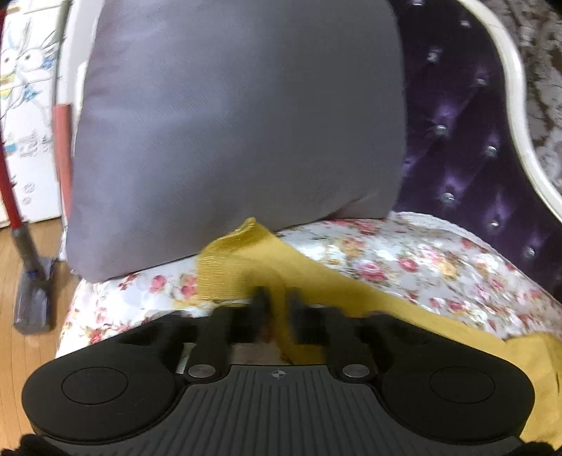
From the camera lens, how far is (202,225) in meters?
0.16

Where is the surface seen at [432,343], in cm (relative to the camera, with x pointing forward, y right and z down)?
(6.7, 4.8, 3.4)

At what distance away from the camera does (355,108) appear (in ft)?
0.65

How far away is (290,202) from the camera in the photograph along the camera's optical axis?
0.19 m

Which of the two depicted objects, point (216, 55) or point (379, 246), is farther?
point (379, 246)

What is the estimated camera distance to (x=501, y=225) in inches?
12.83

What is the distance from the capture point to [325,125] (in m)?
0.18

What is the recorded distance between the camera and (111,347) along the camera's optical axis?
0.06 meters

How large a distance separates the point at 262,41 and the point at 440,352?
0.19m

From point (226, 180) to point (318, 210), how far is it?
8.6cm

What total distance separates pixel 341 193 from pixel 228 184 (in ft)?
0.33

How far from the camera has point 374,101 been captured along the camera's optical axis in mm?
213

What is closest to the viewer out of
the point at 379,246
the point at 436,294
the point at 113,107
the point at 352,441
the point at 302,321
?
the point at 352,441

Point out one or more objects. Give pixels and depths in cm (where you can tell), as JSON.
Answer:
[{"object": "red-handled mop", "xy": [32, 291]}, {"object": "grey cushion", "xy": [239, 123], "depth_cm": 14.8}, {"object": "wooden floor", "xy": [64, 296]}, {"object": "yellow sleeve", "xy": [239, 267]}]

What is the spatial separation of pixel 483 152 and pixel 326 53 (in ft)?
1.11

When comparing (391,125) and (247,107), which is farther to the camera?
(391,125)

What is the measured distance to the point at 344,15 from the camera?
173mm

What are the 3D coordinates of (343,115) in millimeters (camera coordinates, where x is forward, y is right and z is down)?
(191, 53, -95)
